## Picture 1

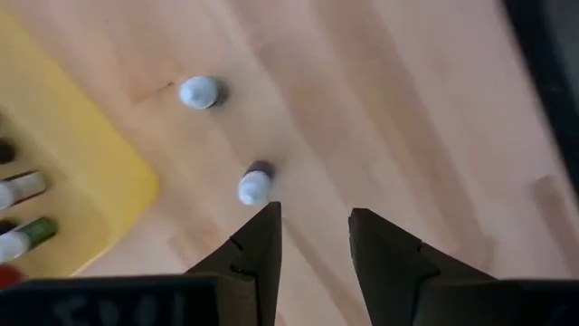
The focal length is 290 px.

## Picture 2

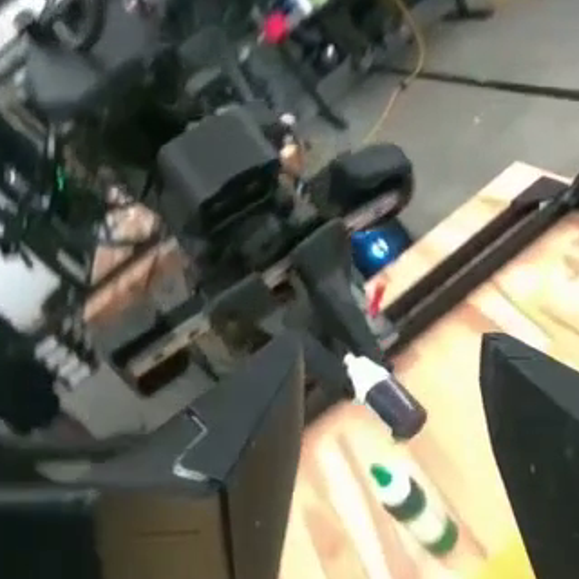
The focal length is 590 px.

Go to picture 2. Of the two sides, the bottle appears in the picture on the right.
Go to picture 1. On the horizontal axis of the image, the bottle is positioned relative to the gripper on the left.
